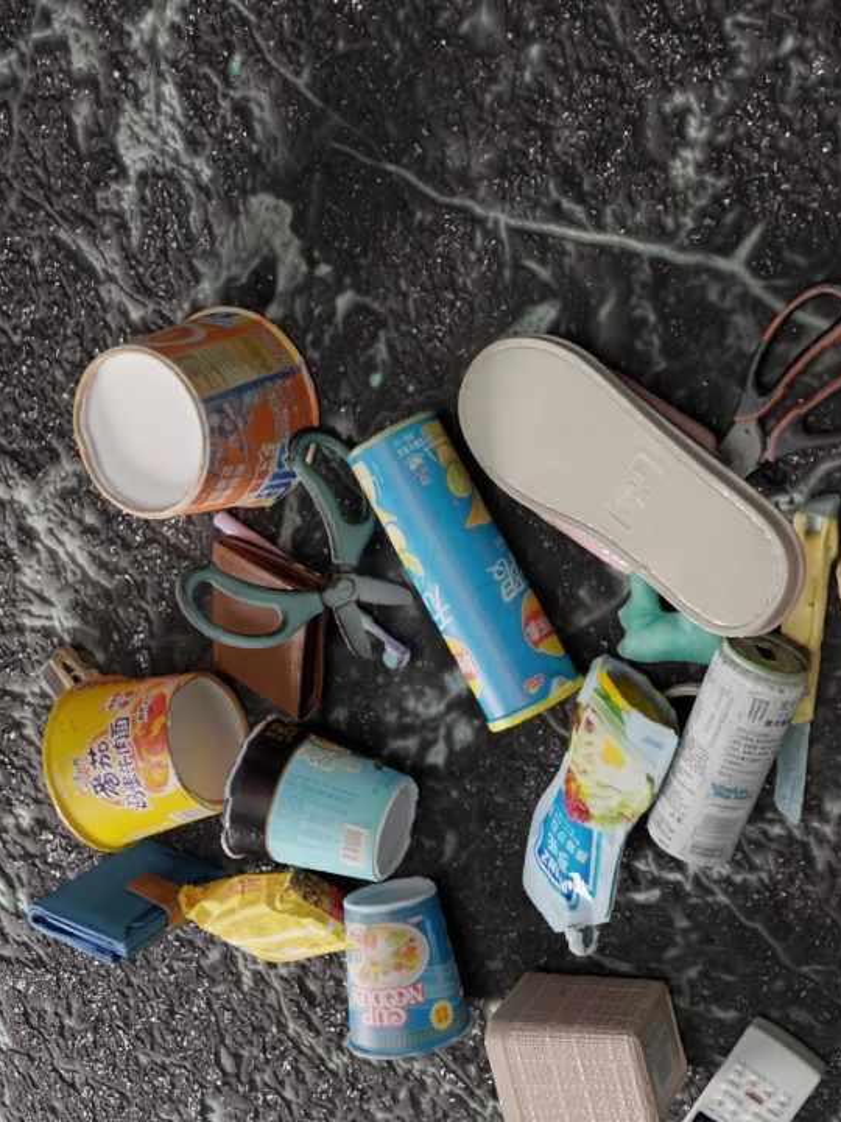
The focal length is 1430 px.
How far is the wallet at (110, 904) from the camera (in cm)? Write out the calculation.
Opposite edges: (28, 919), (228, 874)
Actual size: about 16.6 cm
Size in the image = sqrt((228 - 28)^2 + (919 - 874)^2) = 205 px
Distance = focal length * actual size / size in the image = 1430 * 16.6 / 205 = 115.8 cm
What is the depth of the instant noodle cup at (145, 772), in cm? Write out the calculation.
Opposite edges: (43, 733), (248, 733)
Actual size: about 16.0 cm
Size in the image = 248 - 43 = 205 px
Distance = focal length * actual size / size in the image = 1430 * 16.0 / 205 = 111.6 cm
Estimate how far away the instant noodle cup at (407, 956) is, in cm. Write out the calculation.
Opposite edges: (406, 877), (406, 1057)
Actual size: about 13.5 cm
Size in the image = 1057 - 877 = 180 px
Distance = focal length * actual size / size in the image = 1430 * 13.5 / 180 = 107.2 cm
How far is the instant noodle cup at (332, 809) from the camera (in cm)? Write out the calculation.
Opposite edges: (226, 785), (415, 816)
Actual size: about 14.2 cm
Size in the image = sqrt((415 - 226)^2 + (816 - 785)^2) = 192 px
Distance = focal length * actual size / size in the image = 1430 * 14.2 / 192 = 105.8 cm
